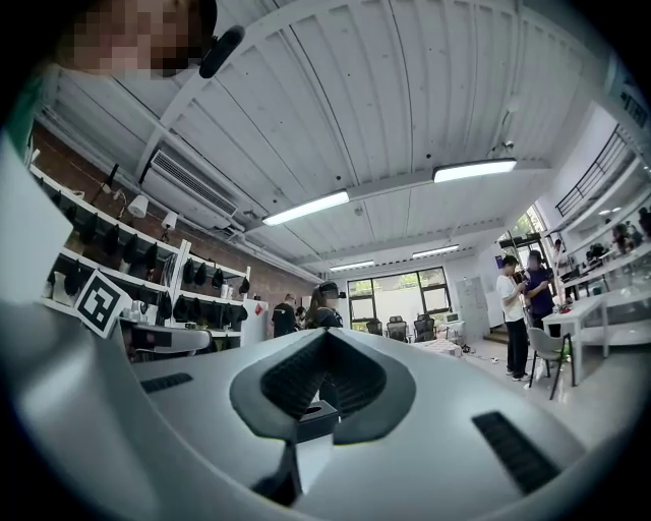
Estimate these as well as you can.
The range from the camera to the spot at pixel [454, 237] is 3.12 metres.
distance from the spot at pixel [270, 270] to the spot at pixel [454, 237] is roughly 4.62 metres
Between the spot at pixel [338, 186] and the spot at pixel [436, 181], the one that comes first in depth is the spot at pixel [436, 181].
The camera is separated from the spot at pixel [270, 270] by 3.73 metres.
Of the spot at pixel [410, 131] and the spot at pixel [418, 150], the camera is farther from the spot at pixel [418, 150].
The spot at pixel [327, 220] is at a depth of 2.82 metres.
